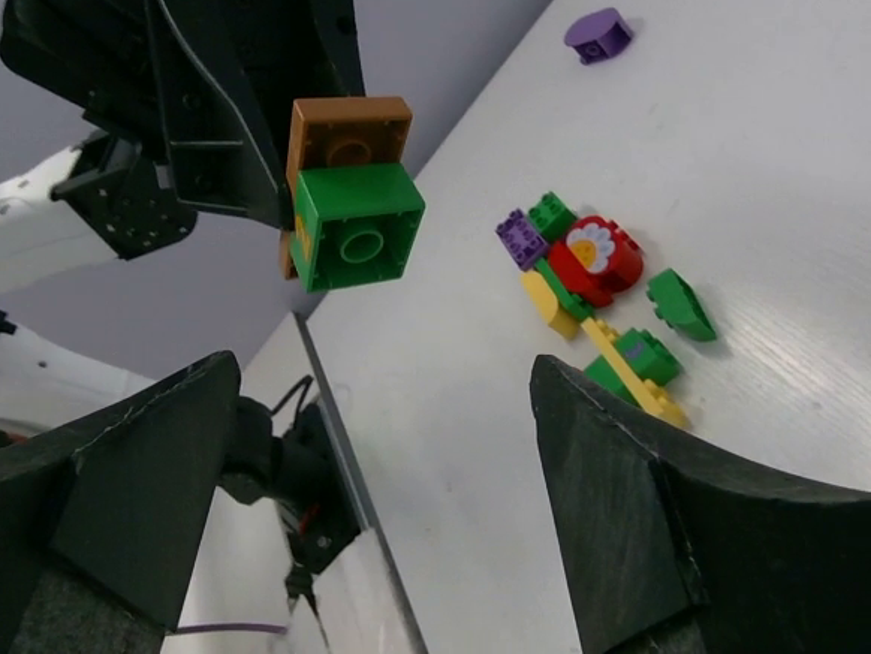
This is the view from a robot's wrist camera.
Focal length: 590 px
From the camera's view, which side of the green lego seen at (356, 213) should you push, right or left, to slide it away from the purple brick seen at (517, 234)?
right
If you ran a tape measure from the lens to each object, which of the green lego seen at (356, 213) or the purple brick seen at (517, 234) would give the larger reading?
the purple brick
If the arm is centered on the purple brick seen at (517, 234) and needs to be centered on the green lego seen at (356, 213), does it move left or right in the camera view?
left
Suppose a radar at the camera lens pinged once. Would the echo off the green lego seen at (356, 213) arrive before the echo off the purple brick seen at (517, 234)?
yes
